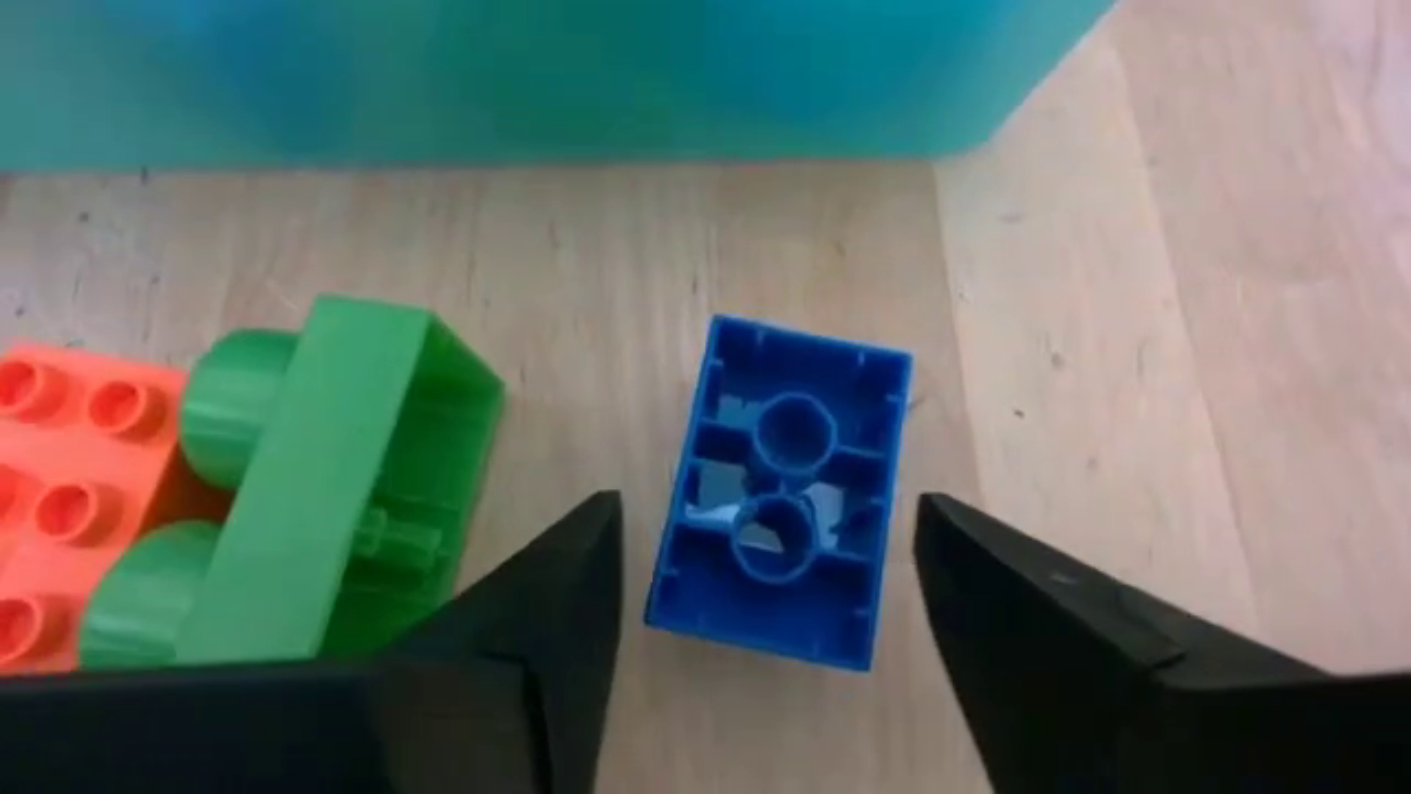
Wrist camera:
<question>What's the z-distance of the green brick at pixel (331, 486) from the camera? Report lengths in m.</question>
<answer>That's 0.093 meters.</answer>
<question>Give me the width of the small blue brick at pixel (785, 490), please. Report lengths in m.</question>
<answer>Around 0.030 meters across.</answer>
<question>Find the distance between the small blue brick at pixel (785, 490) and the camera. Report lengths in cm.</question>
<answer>10.2 centimeters.</answer>
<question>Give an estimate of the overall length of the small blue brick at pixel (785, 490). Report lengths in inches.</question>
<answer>My estimate is 1.8 inches.</answer>
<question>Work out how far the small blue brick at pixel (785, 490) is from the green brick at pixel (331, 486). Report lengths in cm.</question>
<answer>Roughly 6.1 centimeters.</answer>
